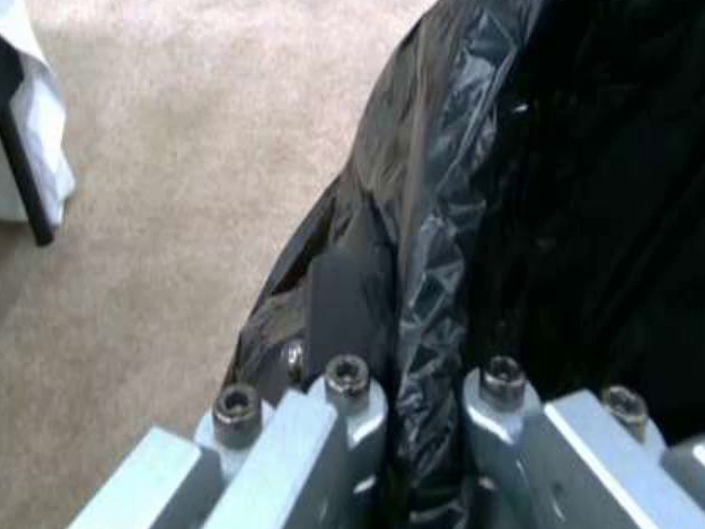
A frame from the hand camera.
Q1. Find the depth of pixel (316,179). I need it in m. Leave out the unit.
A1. 0.909

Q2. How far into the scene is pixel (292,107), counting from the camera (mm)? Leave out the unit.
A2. 1049

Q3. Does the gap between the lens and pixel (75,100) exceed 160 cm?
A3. No.

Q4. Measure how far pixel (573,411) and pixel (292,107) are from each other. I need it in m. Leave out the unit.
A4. 0.999

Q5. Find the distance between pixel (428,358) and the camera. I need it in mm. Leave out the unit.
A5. 104

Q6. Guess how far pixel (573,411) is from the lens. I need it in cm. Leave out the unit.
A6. 9.1

